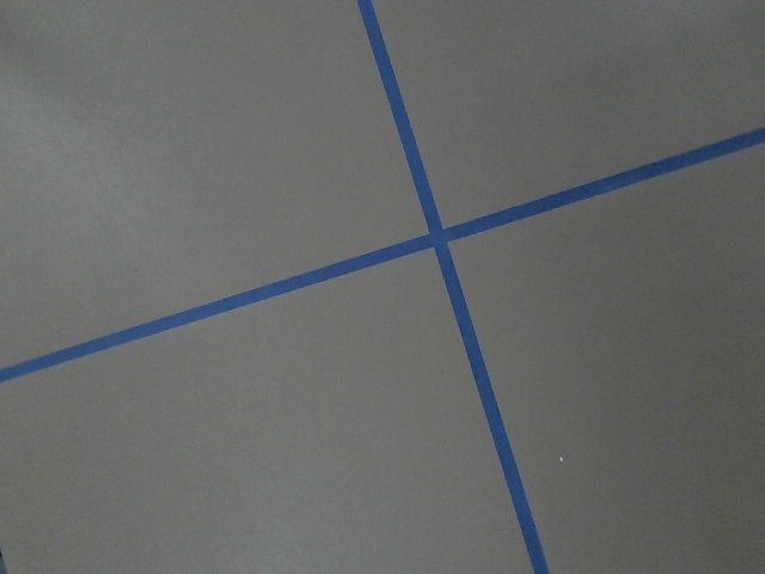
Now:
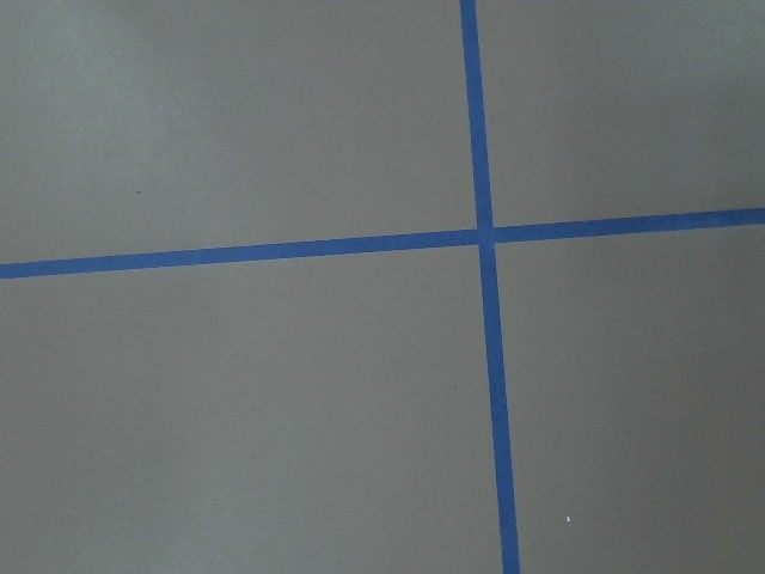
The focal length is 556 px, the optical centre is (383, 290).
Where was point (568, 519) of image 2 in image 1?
[561, 459]
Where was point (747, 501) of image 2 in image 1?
[709, 410]
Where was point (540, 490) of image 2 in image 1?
[533, 441]
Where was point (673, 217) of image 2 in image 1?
[593, 183]
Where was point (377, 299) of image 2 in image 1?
[359, 313]
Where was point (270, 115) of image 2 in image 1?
[231, 177]
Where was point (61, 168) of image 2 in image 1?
[66, 264]
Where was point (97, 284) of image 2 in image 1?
[121, 356]
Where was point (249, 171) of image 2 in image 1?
[224, 230]
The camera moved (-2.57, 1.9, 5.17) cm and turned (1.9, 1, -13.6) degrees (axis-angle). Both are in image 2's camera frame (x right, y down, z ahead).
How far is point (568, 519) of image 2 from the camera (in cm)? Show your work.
In image 1: (561, 459)
Lens distortion: small
With the camera's turn undone = (561, 459) rotated by (-1.9, -1, 13.6) degrees = (505, 515)
Shift in x = 505 − 568 = -63 px
Pixels from centre = 505 − 383 = 122 px
Depth = (focal length × move right − pixels from centre × move ahead) ÷ shift = (556 × (-2.57) − 122 × 5.17) ÷ (-63) = (-1428.92 − 630.74) ÷ (-63) = -2059.66 ÷ (-63) = 32.7 cm
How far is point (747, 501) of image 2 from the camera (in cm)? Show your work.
In image 1: (709, 410)
Lens distortion: small
With the camera's turn undone = (709, 410) rotated by (-1.9, -1, 13.6) degrees = (660, 500)
Shift in x = 660 − 747 = -87 px
Pixels from centre = 660 − 383 = 277 px
Depth = (focal length × move right − pixels from centre × move ahead) ÷ shift = (556 × (-2.57) − 277 × 5.17) ÷ (-87) = (-1428.92 − 1432.09) ÷ (-87) = -2861.01 ÷ (-87) = 32.9 cm
